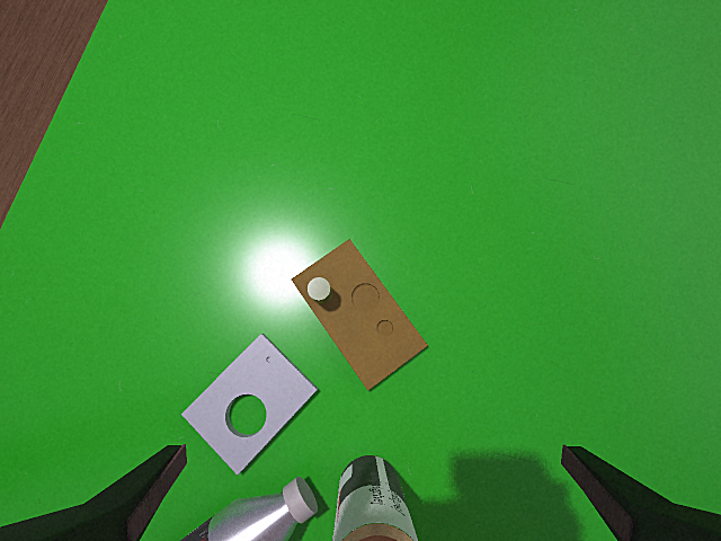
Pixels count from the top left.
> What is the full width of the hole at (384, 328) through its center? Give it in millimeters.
15
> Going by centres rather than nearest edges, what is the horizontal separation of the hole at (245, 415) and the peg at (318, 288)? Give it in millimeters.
126
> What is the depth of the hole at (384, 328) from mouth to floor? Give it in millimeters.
4
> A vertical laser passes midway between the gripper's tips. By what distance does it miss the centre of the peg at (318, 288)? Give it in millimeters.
82
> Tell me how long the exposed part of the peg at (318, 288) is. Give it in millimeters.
34
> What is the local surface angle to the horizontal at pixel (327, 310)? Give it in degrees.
1
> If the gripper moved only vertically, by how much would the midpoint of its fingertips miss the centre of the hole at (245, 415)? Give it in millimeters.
108
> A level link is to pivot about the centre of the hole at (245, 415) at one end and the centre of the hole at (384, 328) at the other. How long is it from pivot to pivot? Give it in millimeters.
145
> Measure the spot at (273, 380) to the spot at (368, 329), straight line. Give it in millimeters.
97
